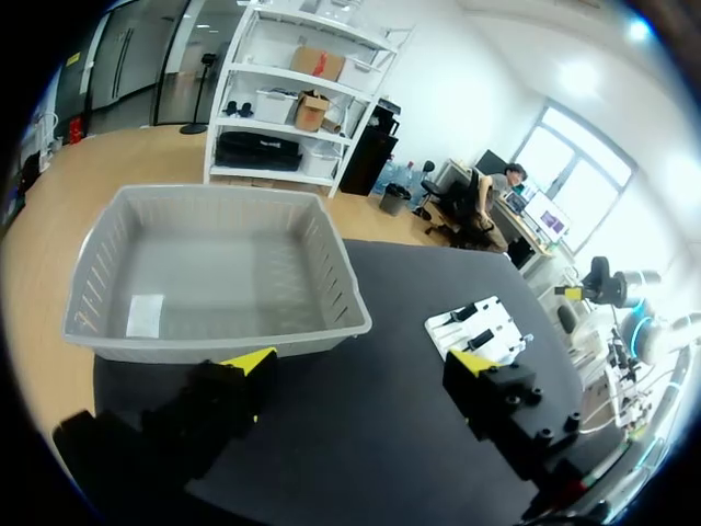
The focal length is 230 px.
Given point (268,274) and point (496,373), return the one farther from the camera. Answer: Point (268,274).
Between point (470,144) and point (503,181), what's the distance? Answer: 100 cm.
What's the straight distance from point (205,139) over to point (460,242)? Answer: 310 cm.
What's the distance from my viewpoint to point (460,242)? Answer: 218 cm.
